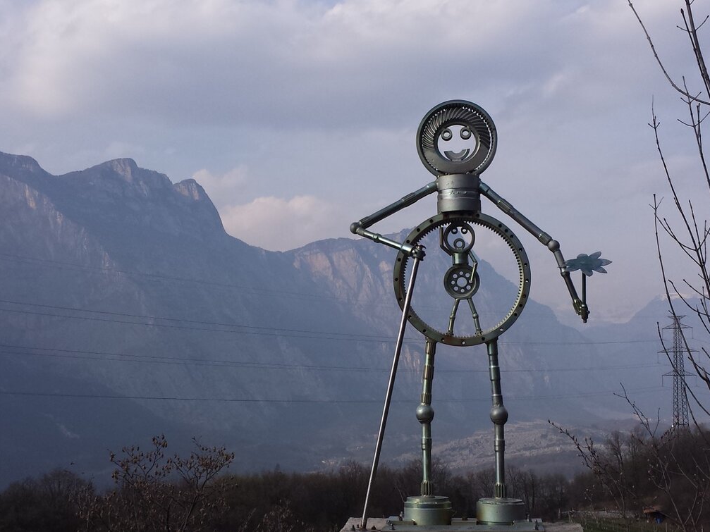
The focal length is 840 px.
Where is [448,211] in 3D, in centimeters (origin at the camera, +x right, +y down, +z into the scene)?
(87, -52, 788)

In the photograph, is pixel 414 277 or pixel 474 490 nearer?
pixel 414 277

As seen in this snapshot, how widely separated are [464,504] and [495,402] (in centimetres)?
3177

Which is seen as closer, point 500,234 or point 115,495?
point 500,234

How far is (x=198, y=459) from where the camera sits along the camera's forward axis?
12209mm

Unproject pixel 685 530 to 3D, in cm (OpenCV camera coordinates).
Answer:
(129, 104, 326)

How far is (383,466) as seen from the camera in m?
43.1

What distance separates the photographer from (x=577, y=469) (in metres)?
67.8

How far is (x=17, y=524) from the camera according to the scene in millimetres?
33838

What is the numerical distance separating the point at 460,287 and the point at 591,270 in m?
1.24

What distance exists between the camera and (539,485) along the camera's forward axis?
150 feet

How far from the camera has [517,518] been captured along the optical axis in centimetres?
714

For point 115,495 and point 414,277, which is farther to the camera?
point 115,495

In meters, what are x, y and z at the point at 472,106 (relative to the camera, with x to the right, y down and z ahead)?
(1.14, -1.55, 8.14)

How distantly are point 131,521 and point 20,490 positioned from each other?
2726cm

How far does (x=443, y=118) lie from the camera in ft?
26.8

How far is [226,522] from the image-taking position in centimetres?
3421

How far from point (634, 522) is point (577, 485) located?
72.2ft

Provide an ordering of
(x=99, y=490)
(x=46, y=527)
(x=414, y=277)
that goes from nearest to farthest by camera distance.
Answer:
(x=414, y=277), (x=46, y=527), (x=99, y=490)

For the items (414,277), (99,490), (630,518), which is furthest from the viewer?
(99,490)

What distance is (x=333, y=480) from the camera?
138 ft

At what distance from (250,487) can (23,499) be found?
972cm

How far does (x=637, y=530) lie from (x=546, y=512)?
19223 millimetres
